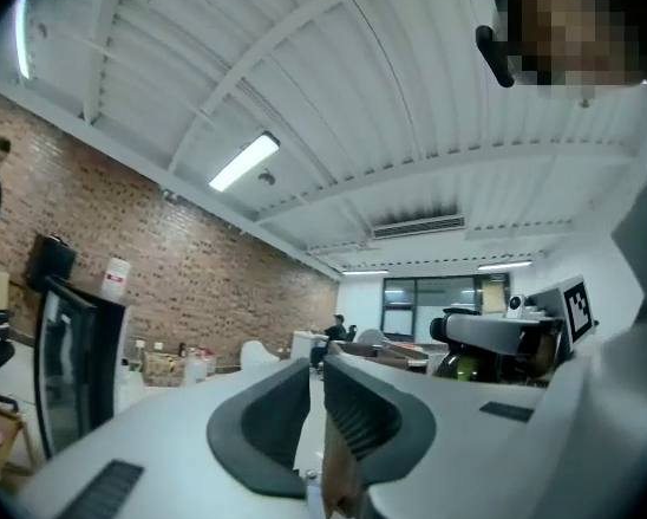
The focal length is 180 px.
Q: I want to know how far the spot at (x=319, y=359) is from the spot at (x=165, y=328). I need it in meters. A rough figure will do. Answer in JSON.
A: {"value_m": 3.73}
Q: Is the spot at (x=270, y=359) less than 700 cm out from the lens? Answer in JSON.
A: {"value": true}
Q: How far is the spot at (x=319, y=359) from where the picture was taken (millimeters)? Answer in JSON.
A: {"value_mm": 4475}
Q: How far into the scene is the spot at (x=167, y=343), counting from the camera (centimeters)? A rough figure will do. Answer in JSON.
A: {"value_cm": 219}
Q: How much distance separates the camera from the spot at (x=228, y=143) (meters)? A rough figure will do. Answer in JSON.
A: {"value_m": 2.20}
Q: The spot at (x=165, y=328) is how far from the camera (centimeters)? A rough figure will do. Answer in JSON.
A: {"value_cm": 223}
